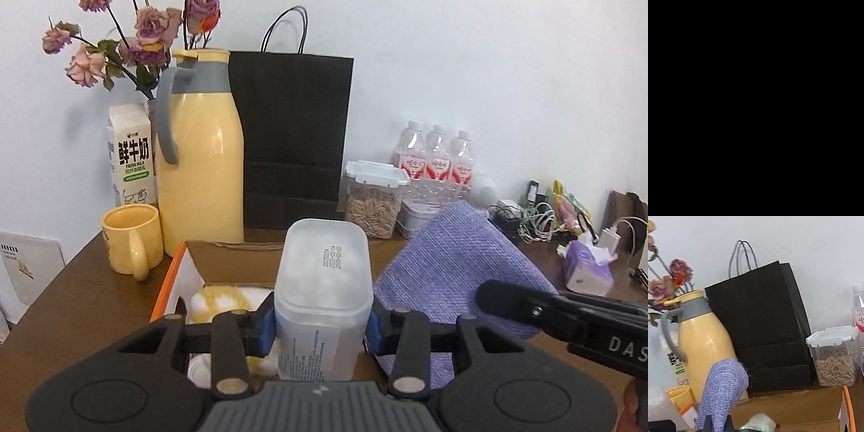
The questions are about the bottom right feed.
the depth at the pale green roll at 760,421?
About 331 millimetres

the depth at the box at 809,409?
About 375 millimetres

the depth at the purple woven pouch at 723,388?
About 122 millimetres

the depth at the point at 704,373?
About 504 millimetres

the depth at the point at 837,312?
About 599 millimetres

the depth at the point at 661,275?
About 817 millimetres

